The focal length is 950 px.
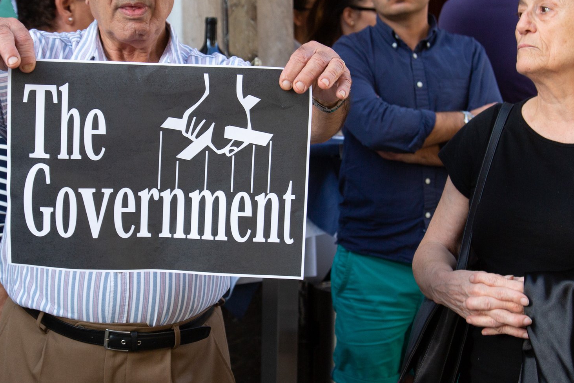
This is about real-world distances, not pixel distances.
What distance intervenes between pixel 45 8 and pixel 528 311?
1.89 meters

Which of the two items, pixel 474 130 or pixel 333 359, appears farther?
pixel 333 359

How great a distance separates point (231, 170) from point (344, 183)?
5.10 ft

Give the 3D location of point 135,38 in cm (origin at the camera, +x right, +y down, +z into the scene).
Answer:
(-37, -37, 232)

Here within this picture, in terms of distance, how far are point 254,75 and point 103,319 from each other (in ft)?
2.24

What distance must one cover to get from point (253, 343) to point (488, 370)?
2043 mm

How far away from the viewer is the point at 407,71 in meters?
3.58

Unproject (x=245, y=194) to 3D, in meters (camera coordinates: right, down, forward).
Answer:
(-0.10, 0.01, 2.19)

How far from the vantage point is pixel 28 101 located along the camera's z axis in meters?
2.15

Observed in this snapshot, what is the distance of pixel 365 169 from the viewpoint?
11.7 ft

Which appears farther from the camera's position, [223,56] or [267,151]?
[223,56]

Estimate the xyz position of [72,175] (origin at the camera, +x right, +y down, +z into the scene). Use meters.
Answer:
(-0.49, -0.04, 2.18)

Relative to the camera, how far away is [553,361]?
2.08m

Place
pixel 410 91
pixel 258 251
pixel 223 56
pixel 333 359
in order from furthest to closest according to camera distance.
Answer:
1. pixel 333 359
2. pixel 410 91
3. pixel 223 56
4. pixel 258 251

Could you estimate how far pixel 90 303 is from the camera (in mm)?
2262

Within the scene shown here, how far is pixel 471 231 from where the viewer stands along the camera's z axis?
2399 mm

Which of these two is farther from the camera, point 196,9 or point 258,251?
point 196,9

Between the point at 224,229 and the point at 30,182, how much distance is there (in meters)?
0.45

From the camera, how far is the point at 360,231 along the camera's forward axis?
3553mm

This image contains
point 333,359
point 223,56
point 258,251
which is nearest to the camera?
point 258,251

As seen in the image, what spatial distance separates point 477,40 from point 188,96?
211 centimetres

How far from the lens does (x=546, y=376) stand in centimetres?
209

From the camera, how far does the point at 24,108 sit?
2.15 m
